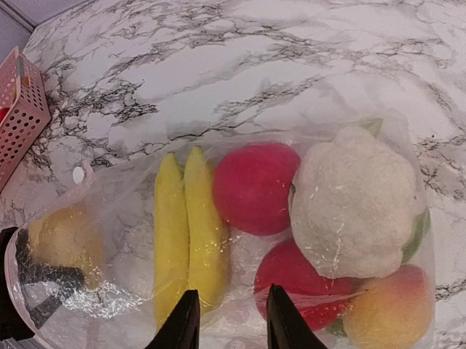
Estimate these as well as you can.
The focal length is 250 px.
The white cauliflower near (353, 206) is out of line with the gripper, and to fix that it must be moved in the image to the left.
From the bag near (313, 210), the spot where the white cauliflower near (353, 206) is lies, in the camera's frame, 2 centimeters right, 0 centimeters up and 1 centimeter back.
